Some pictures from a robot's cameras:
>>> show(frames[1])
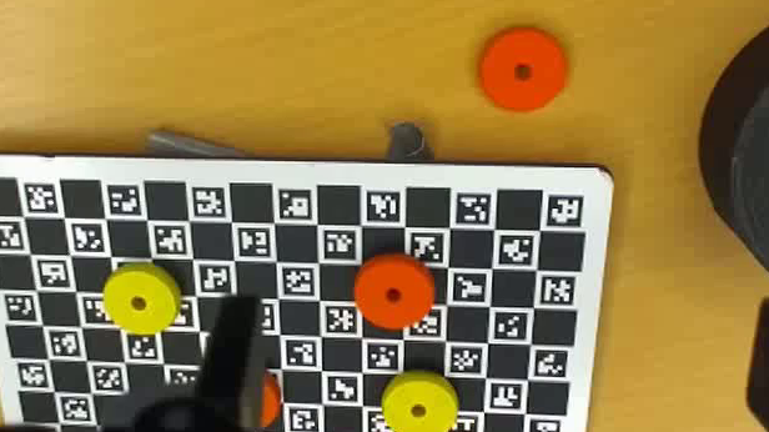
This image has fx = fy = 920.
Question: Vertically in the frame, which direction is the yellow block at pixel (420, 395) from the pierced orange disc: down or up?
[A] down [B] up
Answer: [A] down

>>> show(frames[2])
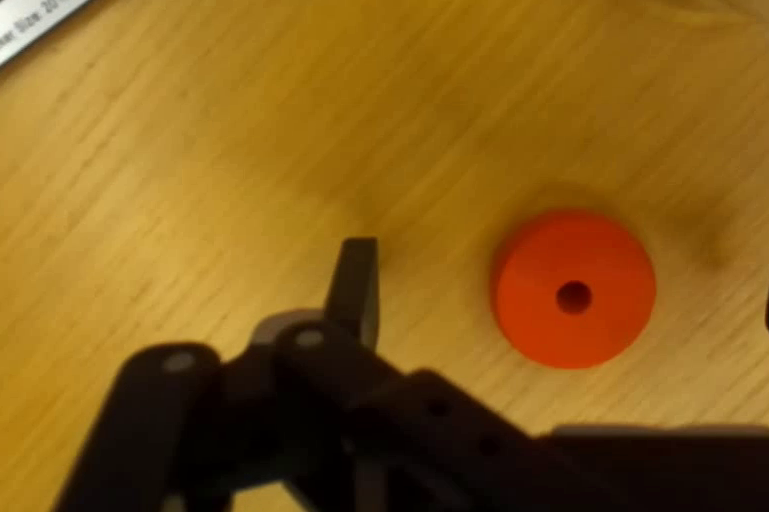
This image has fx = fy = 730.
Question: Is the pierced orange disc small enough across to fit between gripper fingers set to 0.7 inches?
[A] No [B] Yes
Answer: [A] No

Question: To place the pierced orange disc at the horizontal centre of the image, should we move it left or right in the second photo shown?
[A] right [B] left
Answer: [B] left

